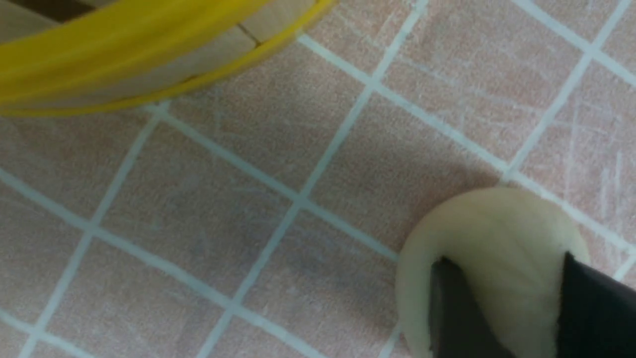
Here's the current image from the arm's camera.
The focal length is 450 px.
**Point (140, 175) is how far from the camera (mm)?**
roughly 135 mm

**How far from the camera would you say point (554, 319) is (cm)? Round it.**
roughly 10 cm

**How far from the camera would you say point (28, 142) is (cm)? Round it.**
roughly 13 cm

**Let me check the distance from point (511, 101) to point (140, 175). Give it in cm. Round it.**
roughly 11 cm

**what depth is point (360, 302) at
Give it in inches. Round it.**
roughly 6 in

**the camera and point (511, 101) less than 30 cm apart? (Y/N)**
Y

